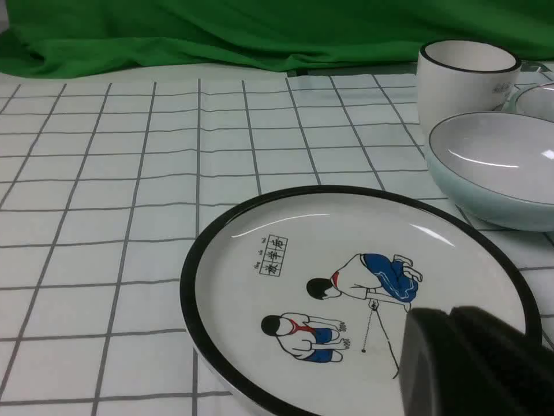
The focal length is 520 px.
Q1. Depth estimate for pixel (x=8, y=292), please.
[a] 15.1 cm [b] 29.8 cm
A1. b

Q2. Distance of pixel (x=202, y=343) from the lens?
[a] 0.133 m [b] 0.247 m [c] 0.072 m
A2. b

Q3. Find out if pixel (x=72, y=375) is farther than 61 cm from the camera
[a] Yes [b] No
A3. b

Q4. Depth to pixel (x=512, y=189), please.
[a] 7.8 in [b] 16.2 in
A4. b

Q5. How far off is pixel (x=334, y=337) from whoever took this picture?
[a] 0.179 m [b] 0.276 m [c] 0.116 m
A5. b

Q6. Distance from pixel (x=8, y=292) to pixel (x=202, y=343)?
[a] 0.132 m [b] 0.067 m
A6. a

